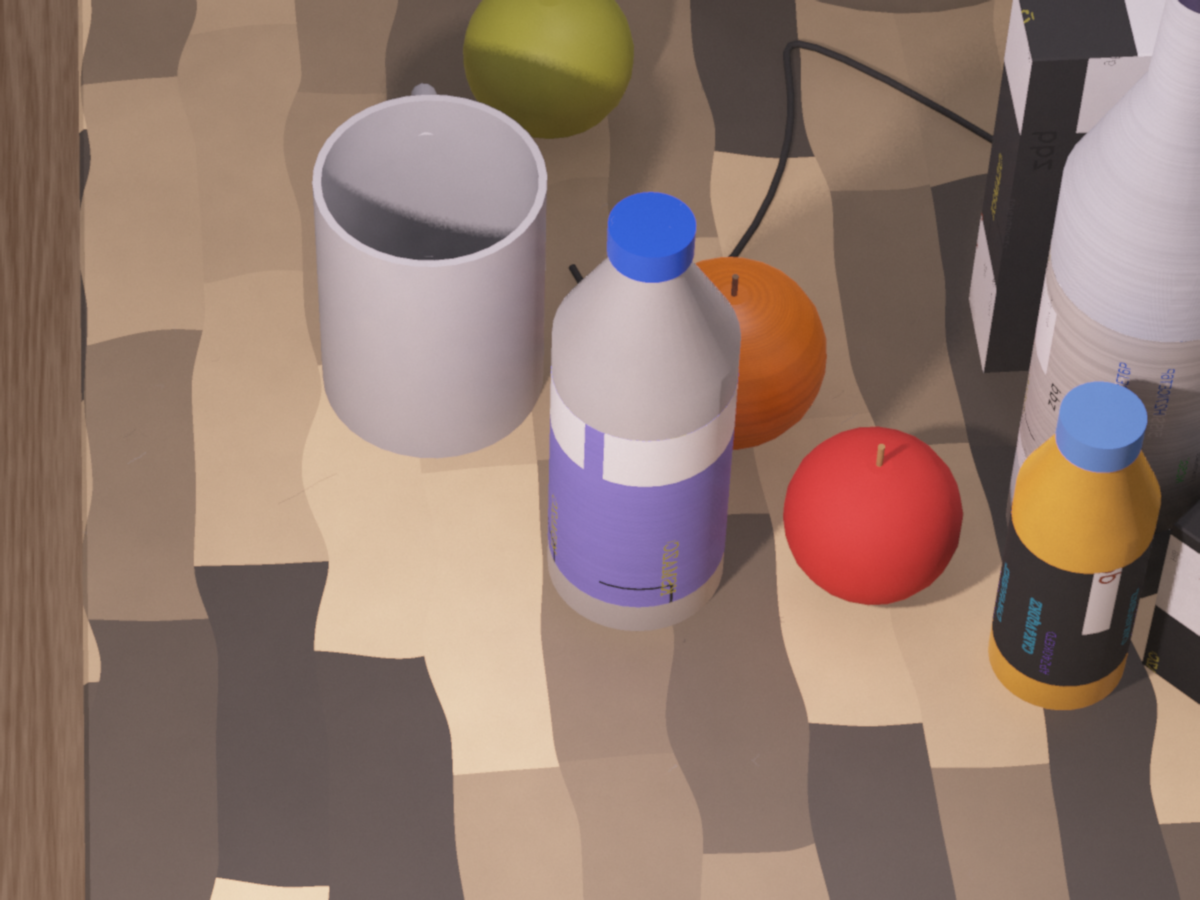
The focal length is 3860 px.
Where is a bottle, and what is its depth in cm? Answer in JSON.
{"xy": [642, 425], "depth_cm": 134.2}
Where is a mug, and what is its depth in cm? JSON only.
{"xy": [424, 320], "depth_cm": 142.3}
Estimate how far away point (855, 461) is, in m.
1.412
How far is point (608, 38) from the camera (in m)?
1.554
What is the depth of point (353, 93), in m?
1.607
